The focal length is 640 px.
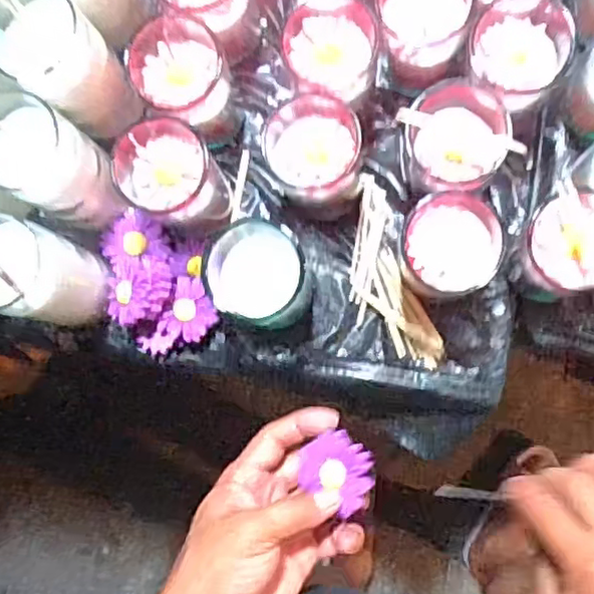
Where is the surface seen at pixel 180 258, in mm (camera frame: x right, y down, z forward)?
(-98, -31, 551)

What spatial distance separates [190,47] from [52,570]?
3.794 feet

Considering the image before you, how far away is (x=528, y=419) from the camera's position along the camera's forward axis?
1195 mm

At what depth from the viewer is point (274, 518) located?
0.364m

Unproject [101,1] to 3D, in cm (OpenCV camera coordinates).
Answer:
(-14.7, -22.4, 51.8)

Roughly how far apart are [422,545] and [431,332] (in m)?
0.807

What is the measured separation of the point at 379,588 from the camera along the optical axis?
1163 millimetres

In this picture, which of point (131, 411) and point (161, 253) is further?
point (131, 411)

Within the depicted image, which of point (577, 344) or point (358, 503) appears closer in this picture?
point (358, 503)

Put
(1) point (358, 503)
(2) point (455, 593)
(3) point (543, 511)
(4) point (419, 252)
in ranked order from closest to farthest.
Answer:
(3) point (543, 511) → (1) point (358, 503) → (4) point (419, 252) → (2) point (455, 593)

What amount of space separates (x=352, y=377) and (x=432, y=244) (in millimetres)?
138

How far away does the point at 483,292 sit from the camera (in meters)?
0.523

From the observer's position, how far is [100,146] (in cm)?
52.0

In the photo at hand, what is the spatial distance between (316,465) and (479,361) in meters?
0.188

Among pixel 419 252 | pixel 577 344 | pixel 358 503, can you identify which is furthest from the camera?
pixel 577 344

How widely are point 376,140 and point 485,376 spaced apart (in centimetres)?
21.4

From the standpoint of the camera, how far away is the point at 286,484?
417 mm

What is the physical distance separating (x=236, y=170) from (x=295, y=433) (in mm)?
252

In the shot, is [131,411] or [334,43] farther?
[131,411]

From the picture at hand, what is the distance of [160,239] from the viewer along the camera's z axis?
0.545 m

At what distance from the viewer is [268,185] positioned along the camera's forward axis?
558 mm

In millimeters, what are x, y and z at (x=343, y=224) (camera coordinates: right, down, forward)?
(40, -61, 548)

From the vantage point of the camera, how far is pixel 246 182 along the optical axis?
22.02 inches
